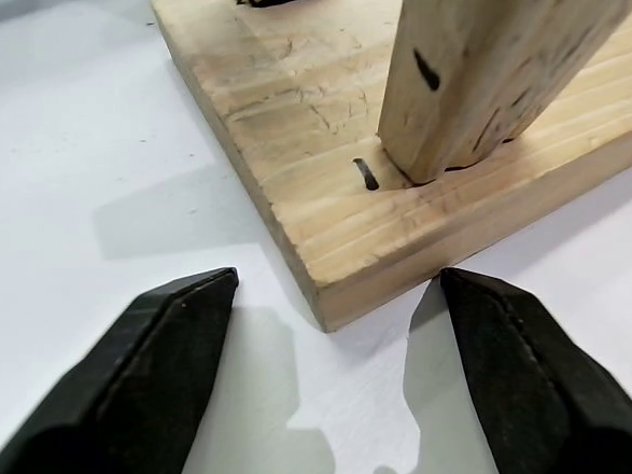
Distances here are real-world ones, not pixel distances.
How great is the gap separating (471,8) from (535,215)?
0.081 meters

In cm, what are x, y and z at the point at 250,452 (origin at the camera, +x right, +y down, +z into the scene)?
(-1.6, 5.4, 7.9)

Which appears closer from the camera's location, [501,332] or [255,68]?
[501,332]

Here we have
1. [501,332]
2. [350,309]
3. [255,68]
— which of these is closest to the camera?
[501,332]

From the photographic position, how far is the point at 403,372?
8.9 centimetres

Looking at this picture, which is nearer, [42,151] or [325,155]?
[325,155]

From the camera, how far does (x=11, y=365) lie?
92mm

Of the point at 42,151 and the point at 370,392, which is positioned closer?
the point at 370,392

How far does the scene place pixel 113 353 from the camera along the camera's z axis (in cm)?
5.7

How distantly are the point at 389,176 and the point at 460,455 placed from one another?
7.3 cm

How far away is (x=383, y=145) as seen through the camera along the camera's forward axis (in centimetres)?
8.9

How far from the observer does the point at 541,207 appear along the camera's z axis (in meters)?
0.104

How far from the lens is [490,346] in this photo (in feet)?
0.225

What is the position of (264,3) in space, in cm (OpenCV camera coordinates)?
(-2.0, -9.1, 13.6)

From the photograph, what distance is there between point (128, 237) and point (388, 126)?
0.300ft

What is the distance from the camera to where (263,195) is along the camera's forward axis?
0.284ft

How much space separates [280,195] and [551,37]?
0.200 ft

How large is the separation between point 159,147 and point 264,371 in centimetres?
9.8

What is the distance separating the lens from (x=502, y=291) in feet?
0.235

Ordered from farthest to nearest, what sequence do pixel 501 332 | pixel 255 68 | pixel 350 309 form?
pixel 255 68
pixel 350 309
pixel 501 332

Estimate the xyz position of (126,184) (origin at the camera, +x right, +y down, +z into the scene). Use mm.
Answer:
(-70, -19, 126)

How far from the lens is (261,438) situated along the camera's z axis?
8.1 centimetres

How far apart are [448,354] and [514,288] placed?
0.096 feet
